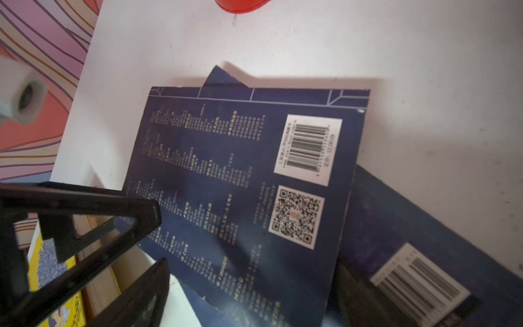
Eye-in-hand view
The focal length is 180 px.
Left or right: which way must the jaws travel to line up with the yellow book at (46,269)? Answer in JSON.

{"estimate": "left"}

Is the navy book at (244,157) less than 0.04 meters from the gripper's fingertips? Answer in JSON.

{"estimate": false}

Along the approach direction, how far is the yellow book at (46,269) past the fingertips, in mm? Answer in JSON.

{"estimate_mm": 85}

